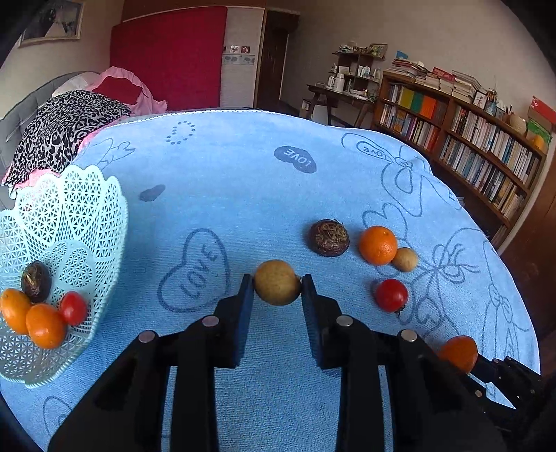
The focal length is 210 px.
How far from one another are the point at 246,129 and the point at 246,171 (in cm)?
13.3

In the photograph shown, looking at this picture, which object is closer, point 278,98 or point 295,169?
point 295,169

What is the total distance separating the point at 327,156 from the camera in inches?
13.55

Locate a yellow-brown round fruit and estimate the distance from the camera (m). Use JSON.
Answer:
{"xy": [277, 282], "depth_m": 0.110}

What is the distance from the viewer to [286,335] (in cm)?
13.7

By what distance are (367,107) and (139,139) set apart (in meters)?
2.10

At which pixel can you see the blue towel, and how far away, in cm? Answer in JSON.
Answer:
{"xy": [243, 194], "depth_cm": 23.8}

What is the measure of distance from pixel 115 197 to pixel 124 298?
8.6cm

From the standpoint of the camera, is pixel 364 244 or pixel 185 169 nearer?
pixel 364 244

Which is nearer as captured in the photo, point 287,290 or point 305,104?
point 287,290

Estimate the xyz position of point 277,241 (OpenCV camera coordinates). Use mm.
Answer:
(1, 12, 198)

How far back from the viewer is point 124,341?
0.354ft

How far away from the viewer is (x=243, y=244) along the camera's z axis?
18.9 cm

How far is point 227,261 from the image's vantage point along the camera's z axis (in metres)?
0.17

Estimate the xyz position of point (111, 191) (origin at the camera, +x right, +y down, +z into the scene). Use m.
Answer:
(-0.149, -0.033, 0.149)

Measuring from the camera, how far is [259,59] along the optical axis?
8.971ft

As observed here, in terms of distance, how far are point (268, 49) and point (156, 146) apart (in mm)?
5514

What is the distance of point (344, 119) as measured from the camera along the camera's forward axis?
2.62m

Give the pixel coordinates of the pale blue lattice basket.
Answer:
[87,216]

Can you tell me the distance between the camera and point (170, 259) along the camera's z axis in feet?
0.54
